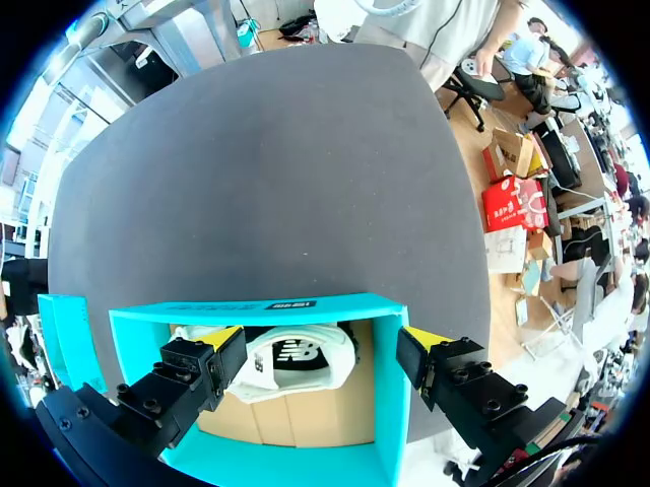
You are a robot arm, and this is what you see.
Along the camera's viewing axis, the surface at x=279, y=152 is 344 mm out.
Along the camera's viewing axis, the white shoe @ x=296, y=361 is 254 mm out.
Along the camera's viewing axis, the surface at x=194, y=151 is 350 mm out.
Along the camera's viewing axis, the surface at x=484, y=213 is 1087 mm out.
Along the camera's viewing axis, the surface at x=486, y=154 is 1089 mm out.
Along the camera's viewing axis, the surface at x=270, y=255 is 321 mm out.
